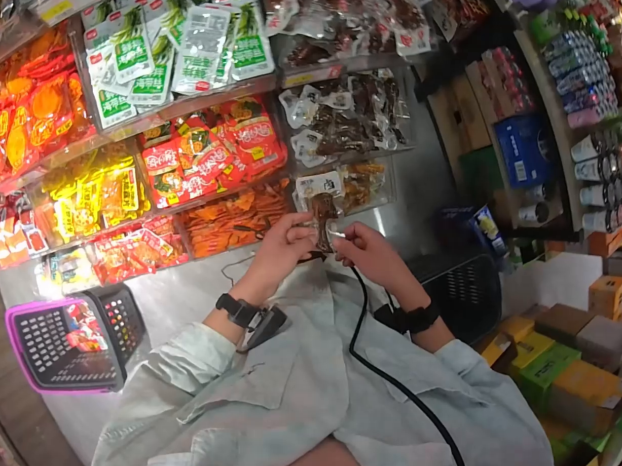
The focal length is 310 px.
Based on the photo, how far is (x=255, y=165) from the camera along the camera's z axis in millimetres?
623

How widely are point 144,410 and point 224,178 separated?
0.476 meters

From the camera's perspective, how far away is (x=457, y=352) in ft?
1.329

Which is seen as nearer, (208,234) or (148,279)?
(208,234)

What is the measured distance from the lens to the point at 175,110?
43.0cm

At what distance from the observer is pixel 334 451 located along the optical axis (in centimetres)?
19.5

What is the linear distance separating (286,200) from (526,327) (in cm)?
157.2

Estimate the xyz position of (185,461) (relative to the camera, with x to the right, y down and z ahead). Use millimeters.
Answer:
(-77, 154, 154)

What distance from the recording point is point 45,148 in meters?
0.369

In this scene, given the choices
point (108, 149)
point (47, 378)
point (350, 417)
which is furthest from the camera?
point (47, 378)

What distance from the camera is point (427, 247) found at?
152.1 cm

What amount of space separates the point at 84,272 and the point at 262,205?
0.580m

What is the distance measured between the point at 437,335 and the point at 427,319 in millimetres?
32

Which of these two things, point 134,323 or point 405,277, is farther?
point 134,323

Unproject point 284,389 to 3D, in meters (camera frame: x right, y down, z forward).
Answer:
(-0.023, 0.159, 0.287)

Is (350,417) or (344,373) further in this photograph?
(344,373)

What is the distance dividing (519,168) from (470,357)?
3.117ft

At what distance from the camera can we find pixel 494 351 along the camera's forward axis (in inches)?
52.00

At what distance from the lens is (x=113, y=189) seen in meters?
0.581

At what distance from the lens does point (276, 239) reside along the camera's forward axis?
47.7cm

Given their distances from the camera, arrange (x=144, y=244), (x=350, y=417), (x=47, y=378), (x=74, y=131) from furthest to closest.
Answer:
(x=47, y=378), (x=144, y=244), (x=74, y=131), (x=350, y=417)

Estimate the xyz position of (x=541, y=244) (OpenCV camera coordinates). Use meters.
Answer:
(1.227, 0.072, 1.313)

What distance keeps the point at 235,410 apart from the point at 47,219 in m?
0.675
